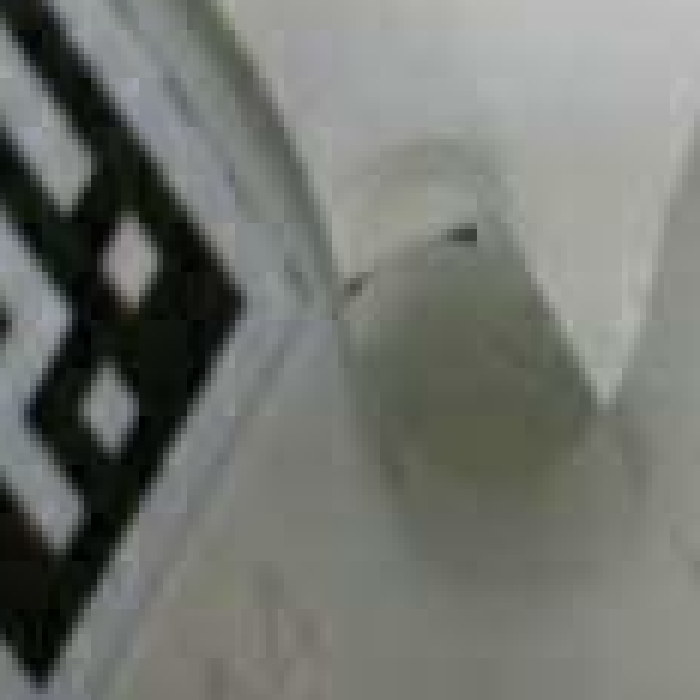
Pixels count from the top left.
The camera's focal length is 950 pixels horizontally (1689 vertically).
Please compute the straight-line distance between point (690, 21) and point (660, 99). (in cm) Use a full sentence.
A straight line from point (690, 21) to point (660, 99) would be 1.0 centimetres long.

Of point (594, 15) and point (45, 666), which is a longer way from the camera? Use a full sentence.
Of point (594, 15) and point (45, 666), the one sitting further away is point (594, 15).

How far away from the viewer does point (594, 238) sit, in cm? Tell me briefly.
From the lens, point (594, 238) is about 17.6 centimetres away.

